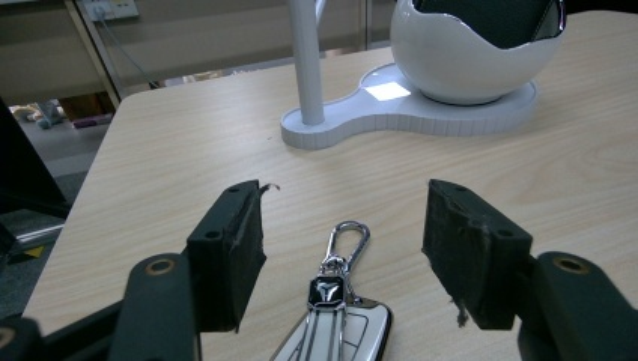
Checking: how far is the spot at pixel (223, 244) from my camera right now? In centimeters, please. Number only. 7.0
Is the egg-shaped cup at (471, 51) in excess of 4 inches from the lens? Yes
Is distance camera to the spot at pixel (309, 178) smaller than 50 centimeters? Yes
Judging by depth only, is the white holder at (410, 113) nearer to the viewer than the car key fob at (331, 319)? No
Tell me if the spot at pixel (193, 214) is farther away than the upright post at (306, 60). No
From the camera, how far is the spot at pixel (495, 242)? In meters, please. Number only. 0.070
